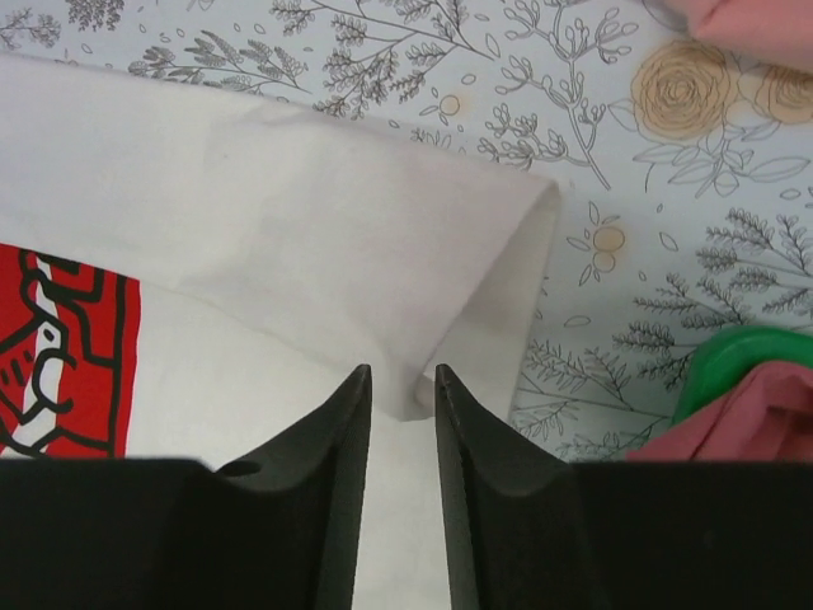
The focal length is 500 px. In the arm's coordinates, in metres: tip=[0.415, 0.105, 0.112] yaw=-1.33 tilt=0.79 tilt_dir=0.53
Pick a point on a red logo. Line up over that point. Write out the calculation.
Red logo: at (69, 314)
Where the gripper would land: (459, 328)
Offset right in the picture ≈ -0.247 m
Offset up in the picture ≈ -0.002 m
Picture right, in the arm's axes = (cos(yaw), sin(yaw)) = (cos(-1.33), sin(-1.33)) = (0.238, -0.971)
Picture up, in the arm's axes = (-sin(yaw), cos(yaw)) = (0.971, 0.238)
Move = offset right · picture right + offset up · picture up = -0.247 · (0.238, -0.971) + (-0.002) · (0.971, 0.238) = (-0.061, 0.239) m
Goal = tip + move = (0.415, 0.105) + (-0.061, 0.239) = (0.354, 0.344) m
Distance to move = √((-0.061)² + 0.239²) = 0.247 m
Lined up before the move (within 0.02 m)? 0.247 ≥ 0.02, so no
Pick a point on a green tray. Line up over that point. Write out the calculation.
Green tray: at (732, 352)
Where the gripper would land: (459, 328)
Offset right in the picture ≈ 0.098 m
Offset up in the picture ≈ 0.005 m, ignoring height (the point only appears below the landing spot because of the viewpoint)
Picture right, in the arm's axes = (cos(yaw), sin(yaw)) = (cos(-1.33), sin(-1.33)) = (0.238, -0.971)
Picture up, in the arm's axes = (-sin(yaw), cos(yaw)) = (0.971, 0.238)
Move = offset right · picture right + offset up · picture up = 0.098 · (0.238, -0.971) + 0.005 · (0.971, 0.238) = (0.028, -0.094) m
Goal = tip + move = (0.415, 0.105) + (0.028, -0.094) = (0.443, 0.011) m
Distance to move = √(0.028² + (-0.094)²) = 0.098 m
Lined up before the move (within 0.02 m)? 0.098 ≥ 0.02, so no
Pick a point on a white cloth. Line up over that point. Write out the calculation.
White cloth: at (300, 247)
Where the gripper would land: (459, 328)
Offset right in the picture ≈ -0.076 m
Offset up in the picture ≈ 0.039 m
Picture right, in the arm's axes = (cos(yaw), sin(yaw)) = (cos(-1.33), sin(-1.33)) = (0.238, -0.971)
Picture up, in the arm's axes = (-sin(yaw), cos(yaw)) = (0.971, 0.238)
Move = offset right · picture right + offset up · picture up = -0.076 · (0.238, -0.971) + 0.039 · (0.971, 0.238) = (0.020, 0.083) m
Goal = tip + move = (0.415, 0.105) + (0.020, 0.083) = (0.435, 0.188) m
Distance to move = √(0.020² + 0.083²) = 0.085 m
Lined up before the move (within 0.02 m)? 0.085 ≥ 0.02, so no
